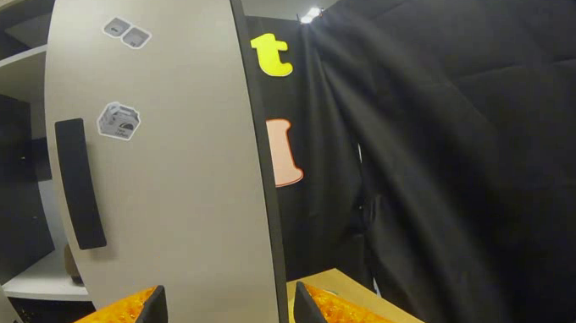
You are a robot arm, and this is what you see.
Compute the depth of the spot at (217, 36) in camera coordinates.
Roughly 312 millimetres.

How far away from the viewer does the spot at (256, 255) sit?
337 millimetres or so.

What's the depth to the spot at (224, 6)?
Looks like 316 millimetres.

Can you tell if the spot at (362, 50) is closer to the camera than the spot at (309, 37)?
Yes

